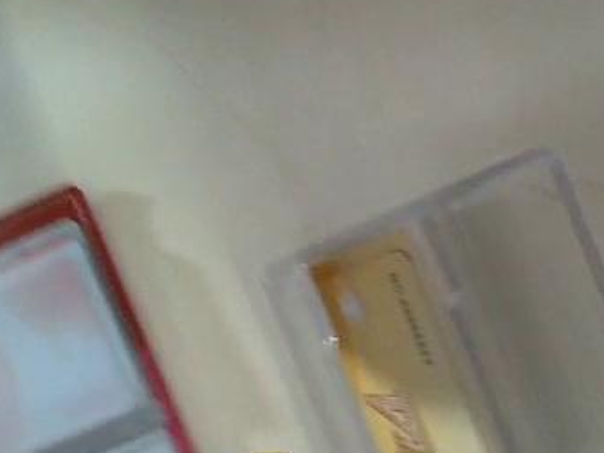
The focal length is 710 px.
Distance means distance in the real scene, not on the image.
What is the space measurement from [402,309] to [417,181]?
0.181ft

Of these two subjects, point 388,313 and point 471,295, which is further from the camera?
point 471,295

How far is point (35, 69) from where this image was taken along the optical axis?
240 millimetres

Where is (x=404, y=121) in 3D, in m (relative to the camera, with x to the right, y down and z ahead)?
(0.033, -0.033, 0.223)

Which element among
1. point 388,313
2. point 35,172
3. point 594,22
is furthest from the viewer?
point 35,172

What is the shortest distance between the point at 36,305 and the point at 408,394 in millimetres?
122

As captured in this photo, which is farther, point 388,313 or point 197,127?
point 197,127

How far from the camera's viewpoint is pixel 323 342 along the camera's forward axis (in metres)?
0.224

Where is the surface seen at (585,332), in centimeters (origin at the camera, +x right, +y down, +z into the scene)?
(8.7, 3.3, 21.3)

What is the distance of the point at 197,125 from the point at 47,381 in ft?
0.310

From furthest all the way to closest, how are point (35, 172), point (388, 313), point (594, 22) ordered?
point (35, 172) > point (594, 22) > point (388, 313)

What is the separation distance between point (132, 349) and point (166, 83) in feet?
0.283

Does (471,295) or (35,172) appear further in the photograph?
(35,172)

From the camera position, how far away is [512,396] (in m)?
0.215

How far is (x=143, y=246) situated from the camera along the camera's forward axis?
0.765 feet

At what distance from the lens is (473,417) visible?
6.70 inches

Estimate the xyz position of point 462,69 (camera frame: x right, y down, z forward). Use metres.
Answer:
(0.051, -0.049, 0.221)

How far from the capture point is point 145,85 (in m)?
0.235

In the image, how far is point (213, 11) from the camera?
0.233m

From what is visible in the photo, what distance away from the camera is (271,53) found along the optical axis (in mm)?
230

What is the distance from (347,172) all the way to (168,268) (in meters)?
0.065

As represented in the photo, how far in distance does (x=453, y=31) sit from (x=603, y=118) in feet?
0.176

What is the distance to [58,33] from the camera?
0.240m
